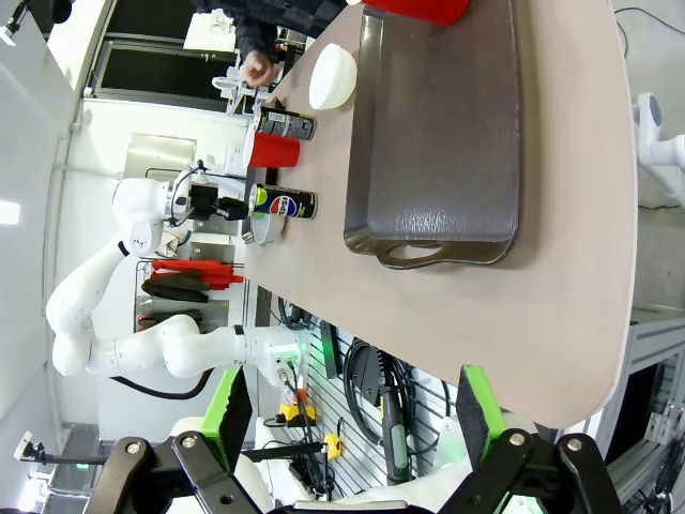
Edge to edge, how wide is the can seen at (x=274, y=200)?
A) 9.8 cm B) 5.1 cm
B
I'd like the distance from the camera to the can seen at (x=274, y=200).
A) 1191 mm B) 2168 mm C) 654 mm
C
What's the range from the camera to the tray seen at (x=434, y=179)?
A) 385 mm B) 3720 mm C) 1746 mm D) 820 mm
A
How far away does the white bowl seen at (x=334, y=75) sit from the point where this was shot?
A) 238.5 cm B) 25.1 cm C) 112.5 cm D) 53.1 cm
D
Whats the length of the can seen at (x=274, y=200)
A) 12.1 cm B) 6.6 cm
A
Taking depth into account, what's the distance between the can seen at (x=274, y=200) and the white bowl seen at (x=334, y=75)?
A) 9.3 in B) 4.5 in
A
